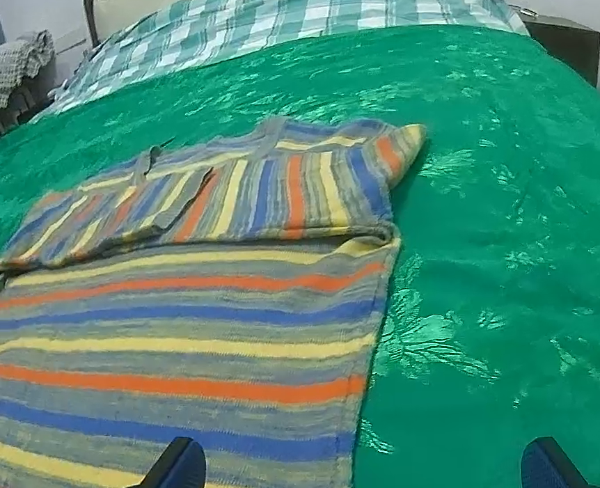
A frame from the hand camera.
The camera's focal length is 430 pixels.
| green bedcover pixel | 564,278 |
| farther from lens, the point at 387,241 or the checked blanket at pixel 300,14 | The checked blanket at pixel 300,14. |
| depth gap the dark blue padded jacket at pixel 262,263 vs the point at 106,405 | Not in the image. |
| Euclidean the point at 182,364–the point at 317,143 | 26.2 centimetres. |
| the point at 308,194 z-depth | 31.8 centimetres. |
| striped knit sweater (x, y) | 161,348 |
